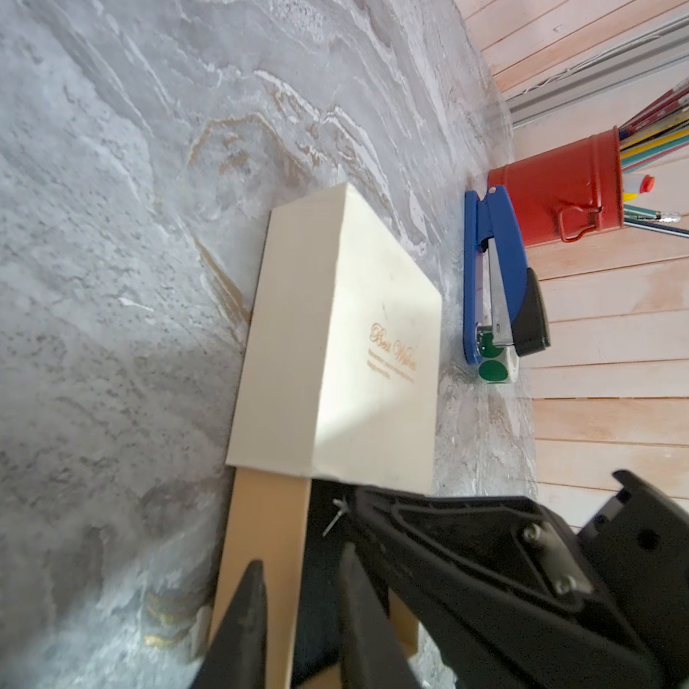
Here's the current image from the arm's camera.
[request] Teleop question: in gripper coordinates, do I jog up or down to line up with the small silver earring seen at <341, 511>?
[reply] To aim directly at the small silver earring seen at <341, 511>, the end effector must shift, in its own frame, down.
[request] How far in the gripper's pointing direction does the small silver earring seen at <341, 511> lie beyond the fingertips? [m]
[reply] Something like 0.037 metres.
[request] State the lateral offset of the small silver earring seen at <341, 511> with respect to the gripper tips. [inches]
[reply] For the small silver earring seen at <341, 511>: 0.5 inches to the right.
